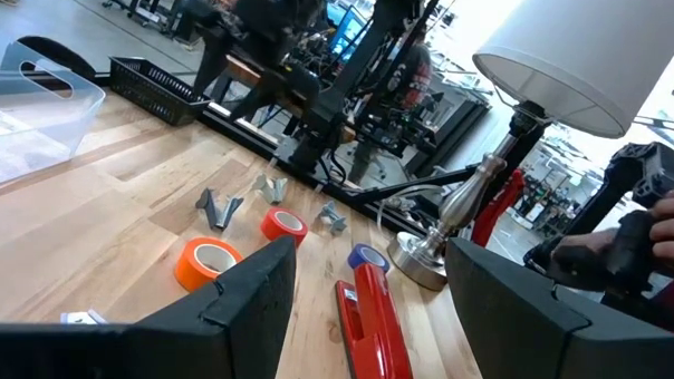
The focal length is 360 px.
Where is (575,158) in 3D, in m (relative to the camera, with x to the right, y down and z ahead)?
(2.754, -0.354, 4.128)

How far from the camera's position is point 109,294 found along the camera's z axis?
288 mm

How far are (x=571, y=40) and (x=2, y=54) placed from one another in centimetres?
75.3

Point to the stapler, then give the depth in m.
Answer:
(373,326), 0.373 m

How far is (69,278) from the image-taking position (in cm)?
28.1

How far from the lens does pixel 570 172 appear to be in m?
4.117

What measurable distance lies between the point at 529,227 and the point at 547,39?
168.97 inches

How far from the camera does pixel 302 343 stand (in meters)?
0.357

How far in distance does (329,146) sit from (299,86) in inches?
12.31

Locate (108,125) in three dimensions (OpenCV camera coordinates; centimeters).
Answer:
(-33.1, -9.3, 52.4)

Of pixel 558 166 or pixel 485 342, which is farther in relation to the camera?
pixel 558 166

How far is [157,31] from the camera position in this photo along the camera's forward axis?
458.8 cm

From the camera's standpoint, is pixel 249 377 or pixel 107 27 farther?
pixel 107 27

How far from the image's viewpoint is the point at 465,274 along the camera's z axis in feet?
0.301

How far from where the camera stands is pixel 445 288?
68.1cm

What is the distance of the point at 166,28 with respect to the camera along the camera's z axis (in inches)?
181.12

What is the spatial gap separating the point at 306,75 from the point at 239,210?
0.698 feet

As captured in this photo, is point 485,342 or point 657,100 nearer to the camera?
point 485,342
